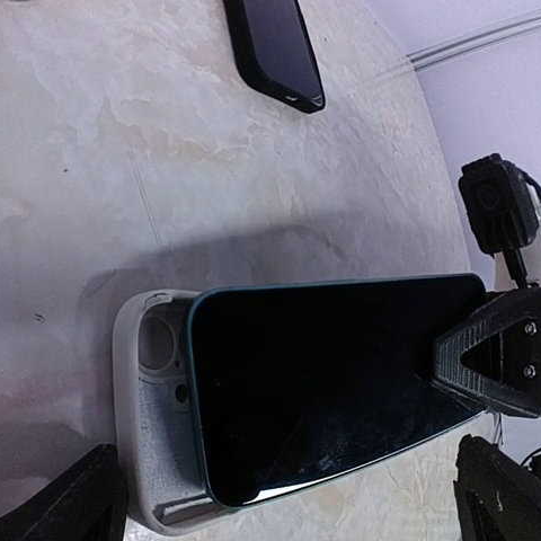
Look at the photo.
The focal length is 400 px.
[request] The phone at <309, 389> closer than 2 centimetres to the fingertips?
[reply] No.
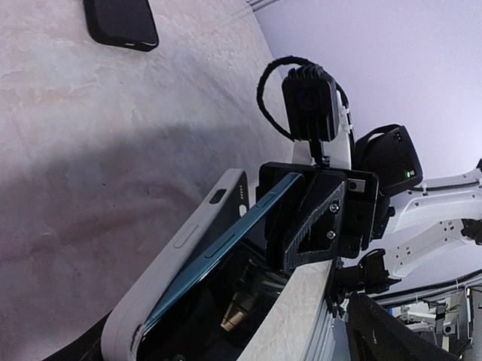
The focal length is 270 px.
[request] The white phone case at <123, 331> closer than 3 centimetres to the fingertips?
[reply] No.
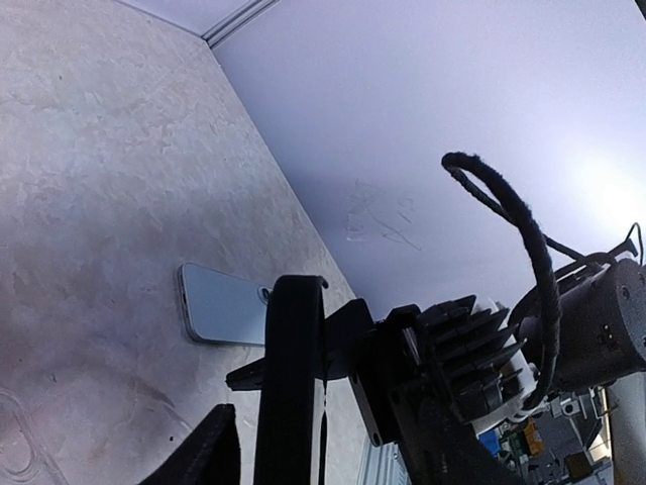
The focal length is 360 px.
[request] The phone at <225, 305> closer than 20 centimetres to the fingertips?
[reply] No.
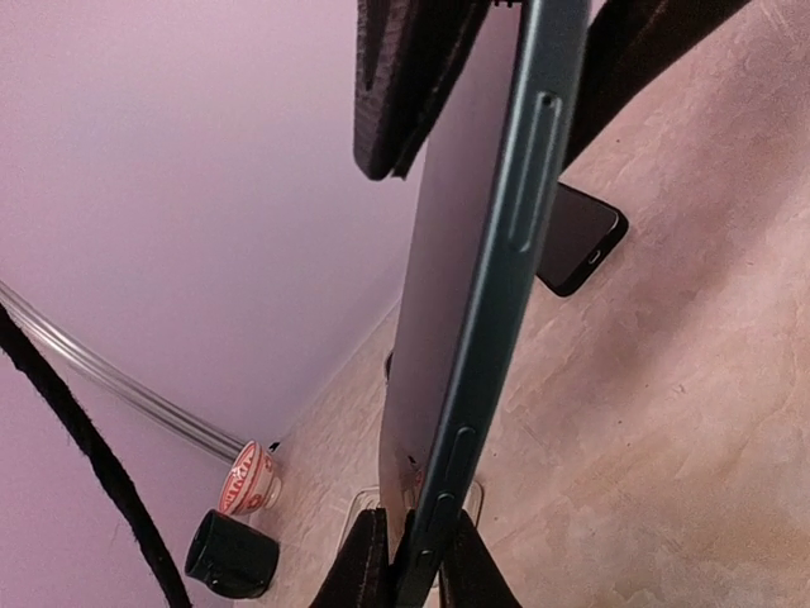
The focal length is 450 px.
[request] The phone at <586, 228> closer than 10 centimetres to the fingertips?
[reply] No.
